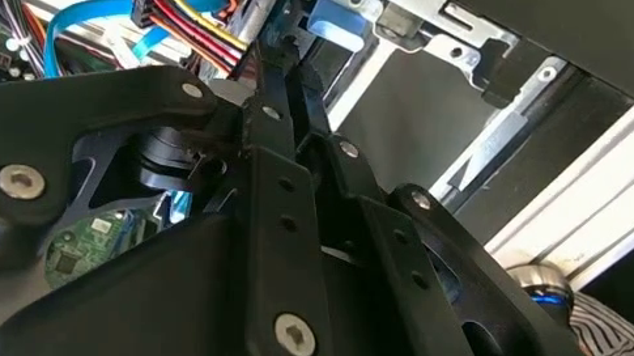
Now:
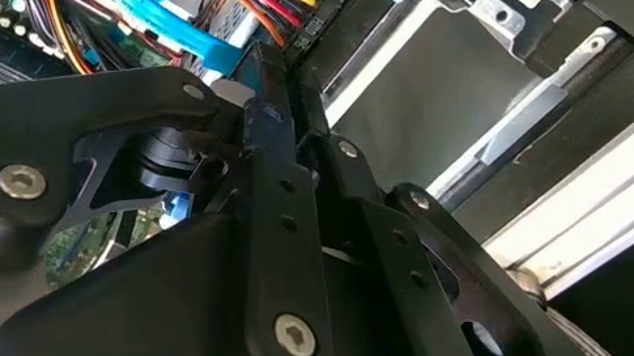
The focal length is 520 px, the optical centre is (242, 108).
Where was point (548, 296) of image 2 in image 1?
[574, 287]
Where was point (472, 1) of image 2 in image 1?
[430, 38]
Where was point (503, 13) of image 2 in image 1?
[458, 50]
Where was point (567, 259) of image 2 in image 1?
[588, 252]
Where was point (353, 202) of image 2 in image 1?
on the gripper
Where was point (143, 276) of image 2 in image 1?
on the gripper
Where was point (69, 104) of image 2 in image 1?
on the gripper
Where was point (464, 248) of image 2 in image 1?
on the gripper
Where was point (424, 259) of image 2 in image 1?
on the gripper
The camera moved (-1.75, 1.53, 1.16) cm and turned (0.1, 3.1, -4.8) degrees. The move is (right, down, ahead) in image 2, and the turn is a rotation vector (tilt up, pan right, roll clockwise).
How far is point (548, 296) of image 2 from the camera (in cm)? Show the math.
Same point in image 1: (574, 287)
Lens distortion: small
Corrected for the turn = (574, 287) rotated by (-0.1, -3.1, 4.8) degrees = (520, 308)
Disparity in x = 520 - 548 = -28 px
Pixels from centre = 520 - 242 = 278 px
Depth = (focal length · move right - pixels from centre · move ahead) / disparity = (520 · (-1.75) - 278 · 1.16) / (-28) = (-910 - 322.48) / (-28) = -1232.48 / (-28) = 44.0 cm
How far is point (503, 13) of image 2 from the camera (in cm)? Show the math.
Same point in image 1: (458, 50)
Lens distortion: small
Corrected for the turn = (458, 50) rotated by (-0.1, -3.1, 4.8) degrees = (430, 69)
Disparity in x = 430 - 503 = -73 px
Pixels from centre = 430 - 242 = 188 px
Depth = (focal length · move right - pixels from centre · move ahead) / disparity = (520 · (-1.75) - 188 · 1.16) / (-73) = (-910 - 218.08) / (-73) = -1128.08 / (-73) = 15.5 cm
